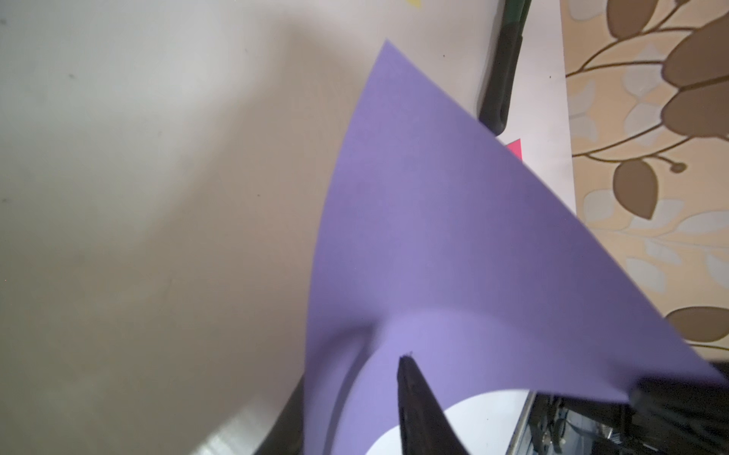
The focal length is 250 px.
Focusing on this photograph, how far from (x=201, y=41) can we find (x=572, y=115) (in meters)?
0.630

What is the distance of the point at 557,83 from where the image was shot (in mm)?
383

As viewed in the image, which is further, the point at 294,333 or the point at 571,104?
the point at 571,104

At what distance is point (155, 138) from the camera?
7.7 cm

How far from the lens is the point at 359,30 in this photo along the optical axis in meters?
0.127

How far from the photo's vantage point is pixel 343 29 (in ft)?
0.397

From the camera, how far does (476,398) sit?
0.717 feet

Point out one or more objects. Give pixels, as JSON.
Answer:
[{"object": "sheet", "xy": [433, 216]}]

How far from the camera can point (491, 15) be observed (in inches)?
9.15

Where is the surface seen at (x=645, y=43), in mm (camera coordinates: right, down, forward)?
(446, -273, 400)

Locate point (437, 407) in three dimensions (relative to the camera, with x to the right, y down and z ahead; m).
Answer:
(0.021, 0.047, 0.070)

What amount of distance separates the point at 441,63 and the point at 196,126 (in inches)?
6.41

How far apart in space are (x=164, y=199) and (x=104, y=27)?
0.148ft

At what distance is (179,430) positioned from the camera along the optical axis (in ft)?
0.278

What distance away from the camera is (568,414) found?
1.133 ft

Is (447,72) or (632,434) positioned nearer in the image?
(447,72)

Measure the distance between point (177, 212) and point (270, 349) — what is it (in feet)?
0.198
